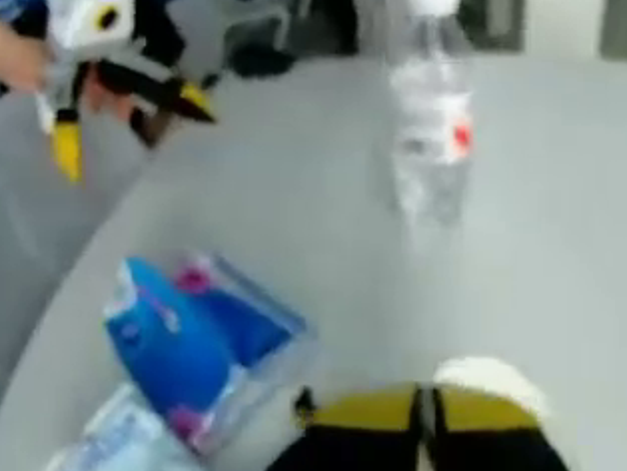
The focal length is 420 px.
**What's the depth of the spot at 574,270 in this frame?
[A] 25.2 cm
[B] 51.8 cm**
[A]

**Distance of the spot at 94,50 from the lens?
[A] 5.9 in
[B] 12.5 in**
[B]

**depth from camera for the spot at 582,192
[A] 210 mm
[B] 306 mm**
[B]

